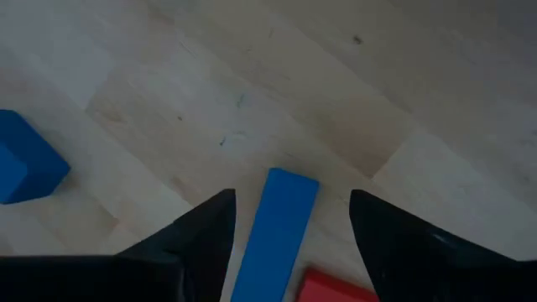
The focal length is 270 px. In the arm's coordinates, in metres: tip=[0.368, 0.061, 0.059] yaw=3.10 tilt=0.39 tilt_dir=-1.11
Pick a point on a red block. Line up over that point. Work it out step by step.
Red block: at (336, 286)
Where the gripper would land: (304, 183)
Error right in the image ≈ 0.018 m
Error up in the image ≈ -0.058 m
Image right, in the arm's axes = (cos(yaw), sin(yaw)) = (cos(3.10), sin(3.10)) = (-0.999, 0.042)
Image up, in the arm's axes = (-sin(yaw), cos(yaw)) = (-0.042, -0.999)
Move = error right * image right + error up * image up = 0.018 * (-0.999, 0.042) + (-0.058) * (-0.042, -0.999) = (-0.016, 0.059) m
Goal = tip + move = (0.368, 0.061) + (-0.016, 0.059) = (0.352, 0.120) m
Distance to move = sqrt((-0.016)^2 + 0.059^2) = 0.061 m
Lined up to begin with (within 0.02 m)? 0.061 >= 0.02, so no
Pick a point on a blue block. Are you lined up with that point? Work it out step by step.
Blue block: at (273, 226)
Where the gripper would land: (304, 183)
Error right in the image ≈ -0.017 m
Error up in the image ≈ -0.025 m
Image right, in the arm's axes = (cos(yaw), sin(yaw)) = (cos(3.10), sin(3.10)) = (-0.999, 0.042)
Image up, in the arm's axes = (-sin(yaw), cos(yaw)) = (-0.042, -0.999)
Move = error right * image right + error up * image up = -0.017 * (-0.999, 0.042) + (-0.025) * (-0.042, -0.999) = (0.018, 0.024) m
Goal = tip + move = (0.368, 0.061) + (0.018, 0.024) = (0.386, 0.085) m
Distance to move = sqrt(0.018^2 + 0.024^2) = 0.030 m
Lined up (within 0.02 m)? 0.030 >= 0.02, so no
